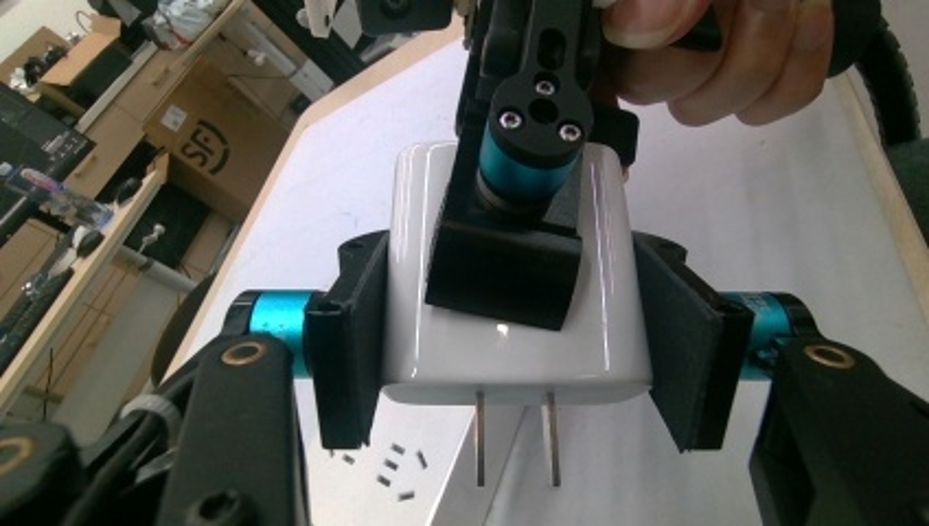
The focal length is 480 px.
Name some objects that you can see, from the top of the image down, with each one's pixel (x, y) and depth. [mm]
brown cardboard box: [104, 33], 2367 mm
small metal screw: [511, 119], 89 mm
small metal screw: [570, 132], 90 mm
brown cardboard box: [222, 145], 2449 mm
plastic bottle: [27, 183], 1313 mm

